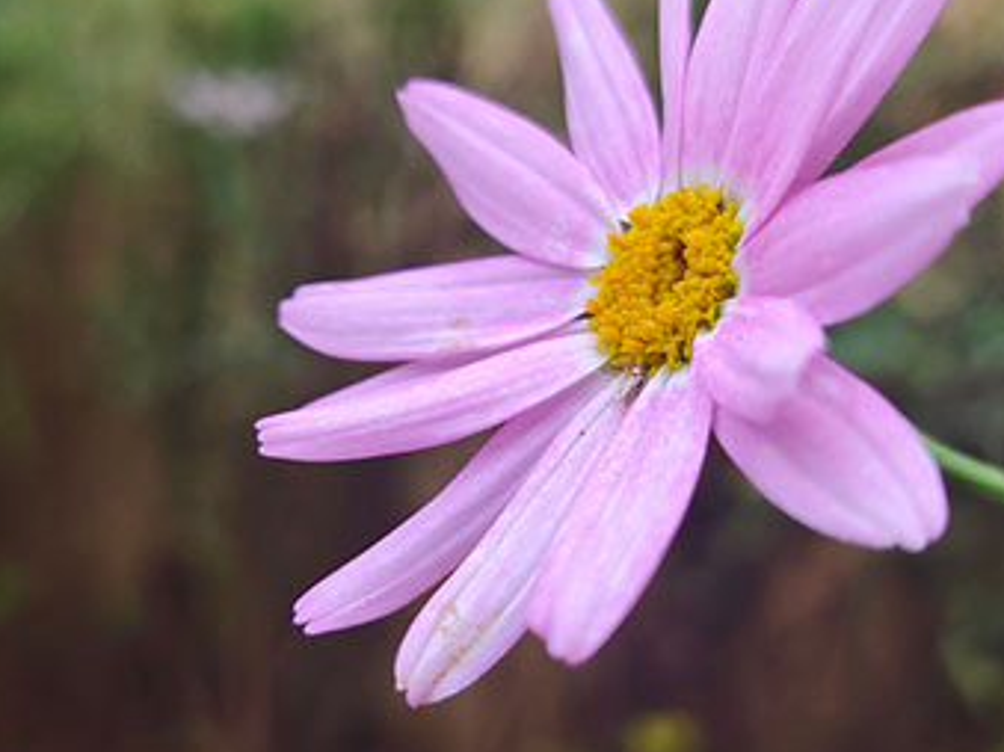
How far away does the flower disc florets @ (667, 279) sit from the point where this was shot? (Unit: cm) Answer in JSON. Answer: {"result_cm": 14.7}
Tell me the distance between the camera and the spot at pixel (845, 25). (Unit: cm) Answer in JSON. Answer: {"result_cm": 13.1}
distance camera the small pink bloom @ (661, 276)
(Unit: cm) Answer in JSON. Answer: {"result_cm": 14.7}
